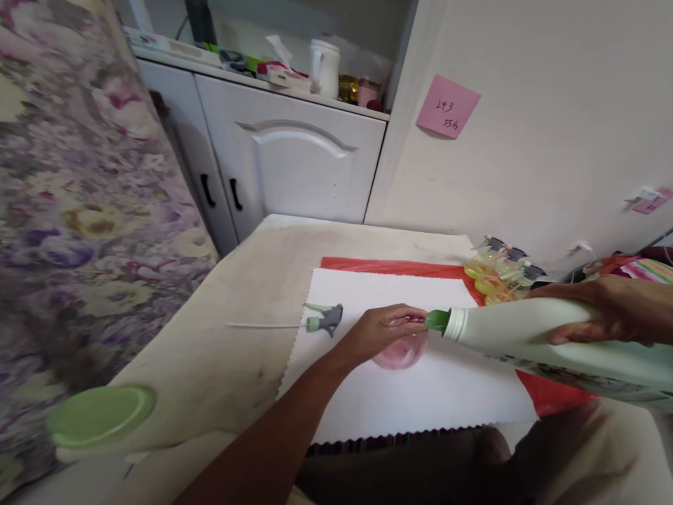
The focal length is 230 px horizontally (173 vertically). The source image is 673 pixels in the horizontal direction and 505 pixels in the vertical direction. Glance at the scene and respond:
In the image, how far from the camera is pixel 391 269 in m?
0.590

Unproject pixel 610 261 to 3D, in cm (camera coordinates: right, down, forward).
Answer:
(143.4, 6.5, 85.2)

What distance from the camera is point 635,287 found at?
0.392ft

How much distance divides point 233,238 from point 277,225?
0.290 m

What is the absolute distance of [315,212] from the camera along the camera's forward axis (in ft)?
2.728

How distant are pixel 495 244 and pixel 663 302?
0.460 meters

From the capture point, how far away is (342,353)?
0.279m

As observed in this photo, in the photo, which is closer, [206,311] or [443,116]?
[206,311]

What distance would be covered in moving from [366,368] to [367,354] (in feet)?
0.357

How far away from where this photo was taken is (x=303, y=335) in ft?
1.385

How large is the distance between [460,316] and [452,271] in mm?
408

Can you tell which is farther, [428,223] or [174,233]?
[428,223]

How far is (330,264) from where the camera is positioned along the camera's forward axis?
0.590 m

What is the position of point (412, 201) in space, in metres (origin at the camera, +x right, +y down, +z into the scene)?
(0.258, -0.238, 0.755)

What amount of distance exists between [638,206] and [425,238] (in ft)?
3.390

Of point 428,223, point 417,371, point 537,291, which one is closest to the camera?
point 537,291

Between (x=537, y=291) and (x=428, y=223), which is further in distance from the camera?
(x=428, y=223)

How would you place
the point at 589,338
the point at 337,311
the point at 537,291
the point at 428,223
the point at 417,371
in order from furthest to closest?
the point at 428,223 > the point at 337,311 > the point at 417,371 > the point at 537,291 > the point at 589,338

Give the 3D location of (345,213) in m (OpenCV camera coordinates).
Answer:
(0.033, -0.178, 0.824)

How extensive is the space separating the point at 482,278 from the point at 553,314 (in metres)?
0.436

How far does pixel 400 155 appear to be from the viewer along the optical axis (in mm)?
648

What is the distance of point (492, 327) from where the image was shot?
0.707ft

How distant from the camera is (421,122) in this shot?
0.561m
